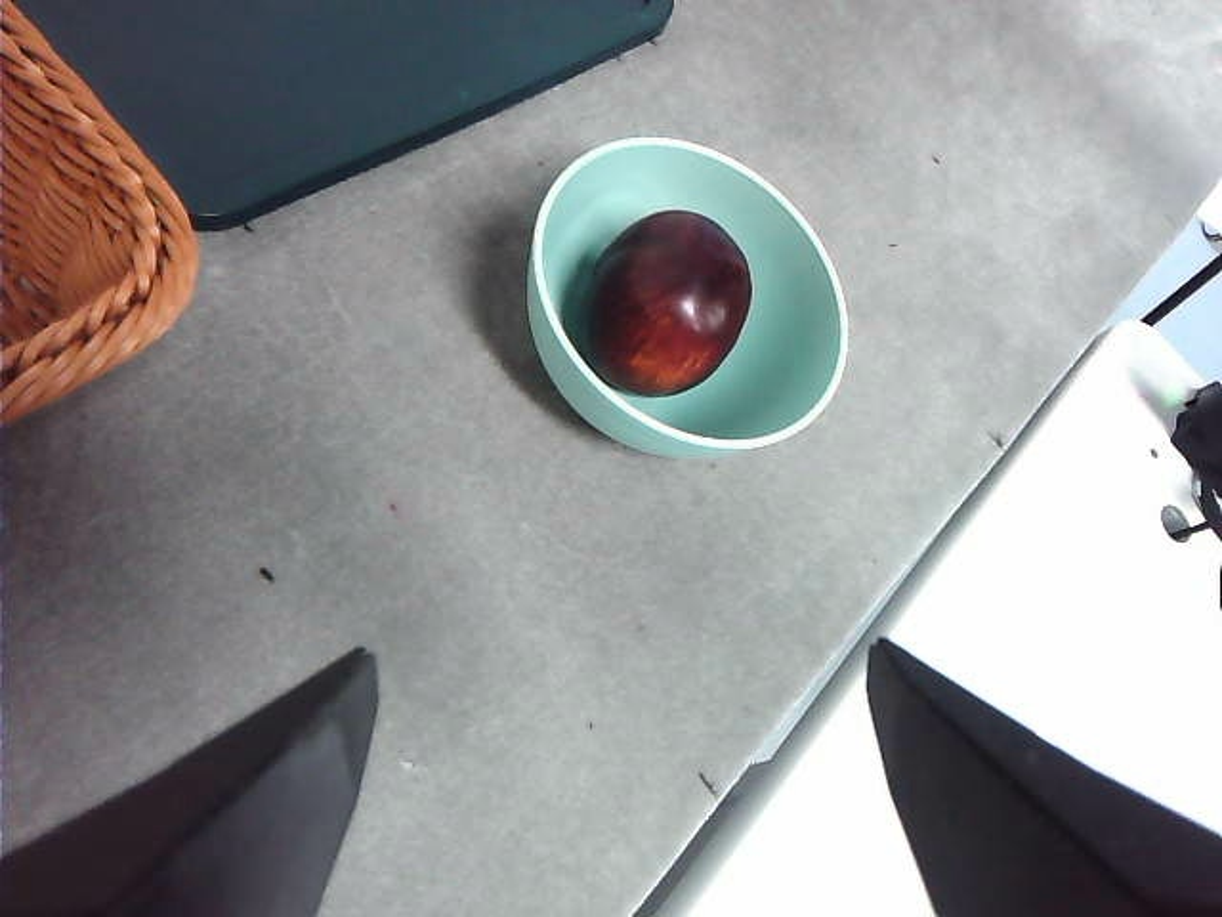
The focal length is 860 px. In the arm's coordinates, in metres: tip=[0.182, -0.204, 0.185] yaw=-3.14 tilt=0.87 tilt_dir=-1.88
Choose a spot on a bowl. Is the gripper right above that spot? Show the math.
Bowl: at (802, 287)
Where the gripper would land: (442, 786)
Offset right in the image ≈ 0.114 m
Offset up in the image ≈ 0.181 m
Image right, in the arm's axes = (cos(yaw), sin(yaw)) = (cos(-3.14), sin(-3.14)) = (-1.000, -0.002)
Image up, in the arm's axes = (-sin(yaw), cos(yaw)) = (0.002, -1.000)
Move = offset right × image right + offset up × image up = 0.114 × (-1.000, -0.002) + 0.181 × (0.002, -1.000) = (-0.114, -0.181) m
Goal = tip + move = (0.182, -0.204) + (-0.114, -0.181) = (0.068, -0.385) m
Length of the move = √((-0.114)² + (-0.181)²) = 0.214 m
Lined up (within 0.02 m)? 0.214 ≥ 0.02, so no
